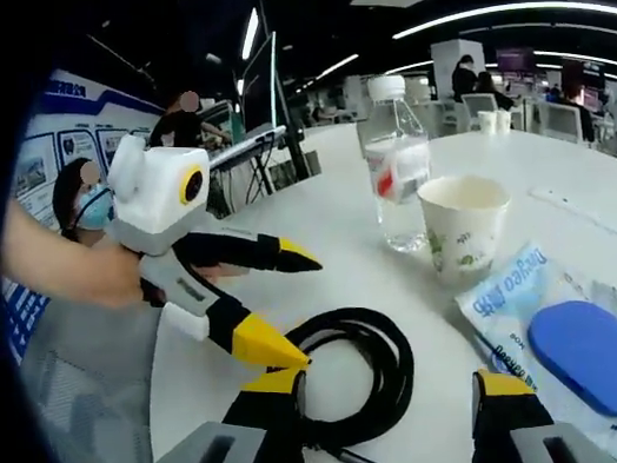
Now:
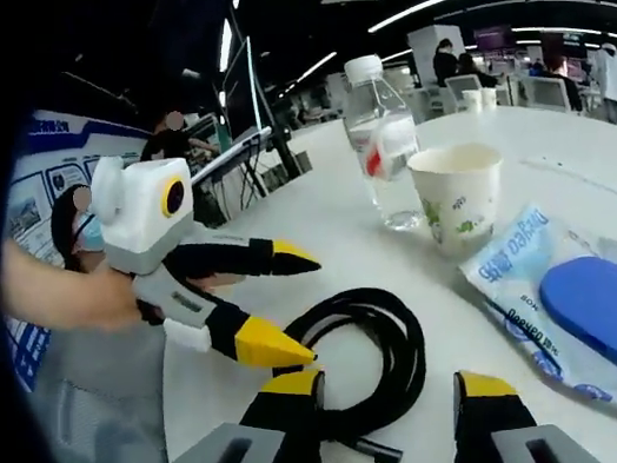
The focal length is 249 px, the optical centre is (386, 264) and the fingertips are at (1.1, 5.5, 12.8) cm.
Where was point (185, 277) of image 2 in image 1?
[191, 264]
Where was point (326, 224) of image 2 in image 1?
[330, 233]
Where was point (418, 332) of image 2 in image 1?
[409, 357]
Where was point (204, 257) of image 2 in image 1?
[212, 247]
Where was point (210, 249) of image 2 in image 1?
[219, 239]
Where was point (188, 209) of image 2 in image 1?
[204, 199]
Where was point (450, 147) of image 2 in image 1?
[461, 177]
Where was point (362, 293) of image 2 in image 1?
[358, 312]
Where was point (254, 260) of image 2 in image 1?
[260, 255]
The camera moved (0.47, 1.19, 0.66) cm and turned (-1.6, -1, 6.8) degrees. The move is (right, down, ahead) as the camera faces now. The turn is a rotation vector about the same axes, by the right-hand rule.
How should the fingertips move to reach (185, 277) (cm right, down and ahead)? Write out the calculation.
Same point in image 1: (191, 264)
Lens distortion: too large to triangulate
Depth ≈ 15.4 cm
Right of the camera ≈ -16.4 cm
Down from the camera ≈ 1.0 cm
Offset = (right, down, depth) - fingertips = (-16.4, 1.0, 15.4) - (1.1, 5.5, 12.8) = (-17.5, -4.5, 2.6) cm
Between the fingers? no
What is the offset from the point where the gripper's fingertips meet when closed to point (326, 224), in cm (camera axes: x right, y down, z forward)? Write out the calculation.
Same point in image 1: (330, 233)
Lens distortion: small
With the camera's turn undone = (330, 233) rotated by (1.6, 1, -6.8) degrees = (331, 233)
Parallax in y = 233 - 224 = 9 px, too small to triangulate
Depth ≈ 31.6 cm
Right of the camera ≈ -7.8 cm
Down from the camera ≈ -5.3 cm
Offset = (right, down, depth) - fingertips = (-7.8, -5.3, 31.6) - (1.1, 5.5, 12.8) = (-8.9, -10.8, 18.8) cm
Between the fingers? no
